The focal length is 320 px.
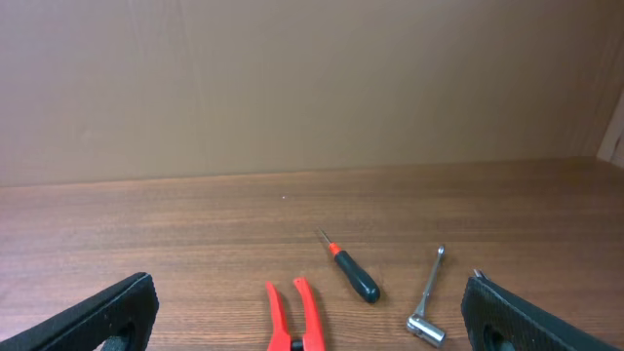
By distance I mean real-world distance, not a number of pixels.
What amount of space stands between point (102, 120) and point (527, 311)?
711 millimetres

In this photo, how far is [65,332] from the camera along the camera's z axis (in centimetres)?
6.1

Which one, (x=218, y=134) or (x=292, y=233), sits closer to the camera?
(x=292, y=233)

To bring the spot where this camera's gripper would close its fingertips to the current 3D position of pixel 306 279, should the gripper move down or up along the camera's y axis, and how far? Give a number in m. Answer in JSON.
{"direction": "down", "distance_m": 0.080}

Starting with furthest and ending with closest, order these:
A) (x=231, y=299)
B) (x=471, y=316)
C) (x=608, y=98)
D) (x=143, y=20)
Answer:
(x=608, y=98), (x=143, y=20), (x=231, y=299), (x=471, y=316)

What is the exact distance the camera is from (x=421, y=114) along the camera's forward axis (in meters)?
0.592

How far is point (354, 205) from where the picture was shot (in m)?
0.509

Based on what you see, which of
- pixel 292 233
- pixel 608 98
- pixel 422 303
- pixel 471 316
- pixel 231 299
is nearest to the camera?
pixel 471 316

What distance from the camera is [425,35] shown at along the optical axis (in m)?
0.533

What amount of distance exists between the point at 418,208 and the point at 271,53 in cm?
35.8

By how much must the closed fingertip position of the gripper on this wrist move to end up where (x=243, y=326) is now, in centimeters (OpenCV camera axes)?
(-6.5, 11.5, 21.7)

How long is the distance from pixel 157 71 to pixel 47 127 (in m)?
0.262

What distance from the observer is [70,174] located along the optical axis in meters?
0.657

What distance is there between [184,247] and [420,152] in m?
0.459

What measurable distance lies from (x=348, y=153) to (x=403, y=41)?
222 mm

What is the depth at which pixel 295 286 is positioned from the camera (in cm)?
34.4

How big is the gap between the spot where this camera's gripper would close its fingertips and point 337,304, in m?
0.257

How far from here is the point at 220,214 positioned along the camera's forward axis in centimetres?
51.1

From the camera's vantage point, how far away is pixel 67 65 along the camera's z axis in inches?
22.15

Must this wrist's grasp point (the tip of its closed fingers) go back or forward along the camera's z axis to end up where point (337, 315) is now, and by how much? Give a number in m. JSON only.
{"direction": "forward", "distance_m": 0.223}

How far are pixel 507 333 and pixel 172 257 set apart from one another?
0.417 meters

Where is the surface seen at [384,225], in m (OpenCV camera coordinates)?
(0.108, 0.073, 0.453)

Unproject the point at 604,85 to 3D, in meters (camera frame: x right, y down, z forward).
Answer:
(0.529, -0.160, 0.563)

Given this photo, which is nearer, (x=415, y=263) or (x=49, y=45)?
(x=415, y=263)

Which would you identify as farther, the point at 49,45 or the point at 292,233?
the point at 49,45

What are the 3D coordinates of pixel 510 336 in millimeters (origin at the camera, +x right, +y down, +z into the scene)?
(47, 38, 74)

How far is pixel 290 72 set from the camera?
1.846 ft
